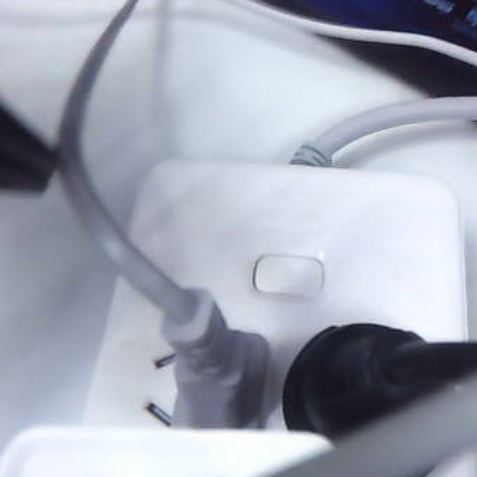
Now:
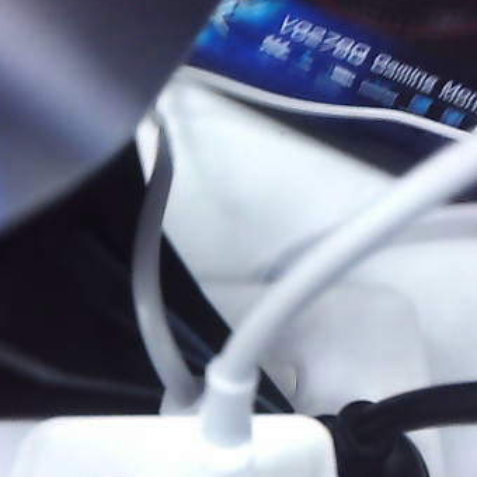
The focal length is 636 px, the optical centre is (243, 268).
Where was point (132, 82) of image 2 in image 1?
moved
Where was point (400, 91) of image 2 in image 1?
[456, 2]
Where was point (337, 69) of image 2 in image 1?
out of view
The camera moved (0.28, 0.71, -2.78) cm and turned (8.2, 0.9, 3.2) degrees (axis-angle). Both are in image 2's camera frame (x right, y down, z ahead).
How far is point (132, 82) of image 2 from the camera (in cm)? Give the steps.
In image 1: it moved, so can't triangulate
Depth by eye ≈ 6.1 cm
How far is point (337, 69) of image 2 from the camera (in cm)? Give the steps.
In image 1: out of view, so can't triangulate
Depth by eye ≈ 29.3 cm
